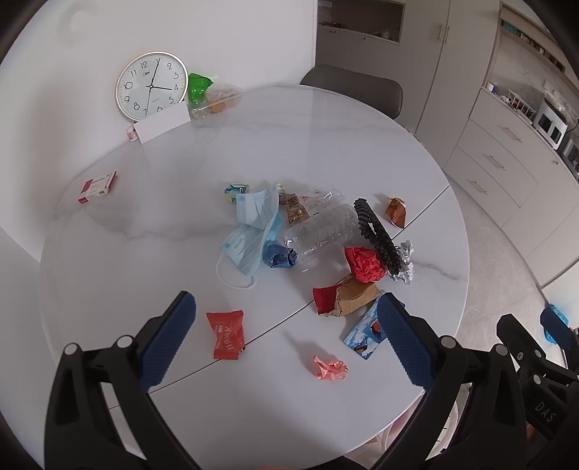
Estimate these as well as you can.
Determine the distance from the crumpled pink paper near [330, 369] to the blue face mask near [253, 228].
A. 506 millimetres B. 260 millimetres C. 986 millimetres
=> B
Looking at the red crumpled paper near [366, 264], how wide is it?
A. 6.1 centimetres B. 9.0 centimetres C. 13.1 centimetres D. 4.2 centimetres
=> D
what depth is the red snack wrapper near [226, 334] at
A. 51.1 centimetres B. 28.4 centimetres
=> B
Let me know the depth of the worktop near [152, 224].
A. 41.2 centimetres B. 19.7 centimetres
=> A
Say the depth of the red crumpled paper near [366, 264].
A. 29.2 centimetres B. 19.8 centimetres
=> A
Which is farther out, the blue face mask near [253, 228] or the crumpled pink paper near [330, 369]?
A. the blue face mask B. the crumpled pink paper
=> A
